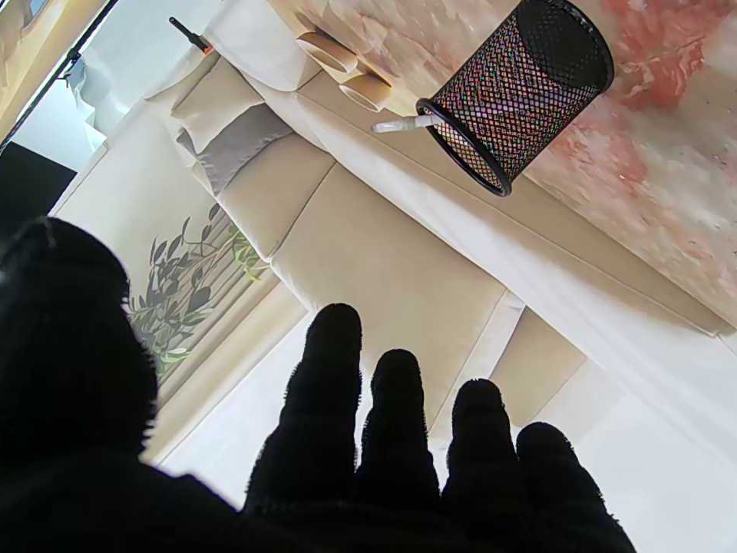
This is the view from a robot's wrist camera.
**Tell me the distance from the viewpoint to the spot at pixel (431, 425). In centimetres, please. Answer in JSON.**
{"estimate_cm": 51.0}

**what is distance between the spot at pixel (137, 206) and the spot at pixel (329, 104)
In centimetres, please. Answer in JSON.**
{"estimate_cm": 48.8}

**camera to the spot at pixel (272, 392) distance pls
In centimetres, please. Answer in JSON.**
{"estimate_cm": 64.0}

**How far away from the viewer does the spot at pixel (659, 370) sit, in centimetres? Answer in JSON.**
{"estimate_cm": 44.0}

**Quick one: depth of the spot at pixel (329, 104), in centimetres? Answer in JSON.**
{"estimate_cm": 81.4}

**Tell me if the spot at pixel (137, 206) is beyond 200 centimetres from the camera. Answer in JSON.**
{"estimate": false}

